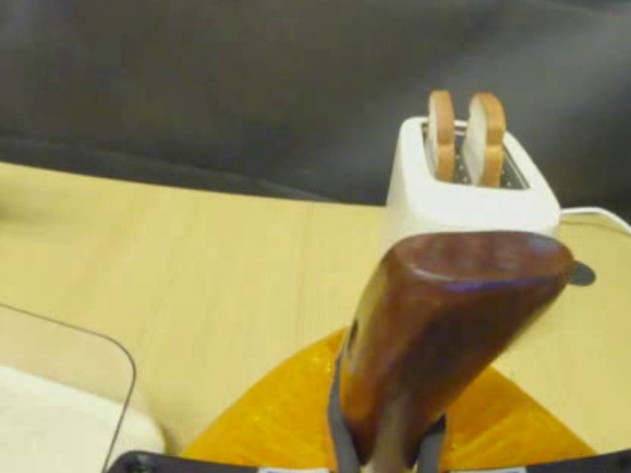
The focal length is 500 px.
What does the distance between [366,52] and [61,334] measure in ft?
1.740

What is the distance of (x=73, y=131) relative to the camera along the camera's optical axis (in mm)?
716

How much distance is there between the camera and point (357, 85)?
63.0cm

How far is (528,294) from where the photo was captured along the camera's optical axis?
0.234 ft

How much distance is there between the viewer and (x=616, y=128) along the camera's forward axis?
0.580 meters

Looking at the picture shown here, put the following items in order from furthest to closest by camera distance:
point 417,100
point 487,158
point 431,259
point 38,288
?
point 417,100, point 38,288, point 487,158, point 431,259

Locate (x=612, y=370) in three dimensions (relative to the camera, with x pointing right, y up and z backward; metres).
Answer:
(0.259, -0.155, -0.370)

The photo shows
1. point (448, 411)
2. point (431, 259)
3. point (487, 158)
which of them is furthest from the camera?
point (487, 158)

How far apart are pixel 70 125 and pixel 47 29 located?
0.180 meters

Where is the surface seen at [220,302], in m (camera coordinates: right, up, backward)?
(-0.090, -0.073, -0.453)

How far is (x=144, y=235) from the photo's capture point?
0.534m

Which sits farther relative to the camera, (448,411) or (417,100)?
(417,100)

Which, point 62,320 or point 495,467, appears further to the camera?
point 62,320

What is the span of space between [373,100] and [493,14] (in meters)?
0.215

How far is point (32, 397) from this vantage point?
0.304 metres

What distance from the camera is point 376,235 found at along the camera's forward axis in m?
0.567

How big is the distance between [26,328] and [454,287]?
43.3cm

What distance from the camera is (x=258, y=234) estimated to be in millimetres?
558

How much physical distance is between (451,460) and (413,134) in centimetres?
39.2

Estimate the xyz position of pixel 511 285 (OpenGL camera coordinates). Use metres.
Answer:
(0.030, -0.010, -0.071)

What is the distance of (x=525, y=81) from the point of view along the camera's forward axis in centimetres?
57.7

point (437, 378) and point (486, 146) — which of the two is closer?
point (437, 378)

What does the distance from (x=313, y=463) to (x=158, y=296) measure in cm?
38.9
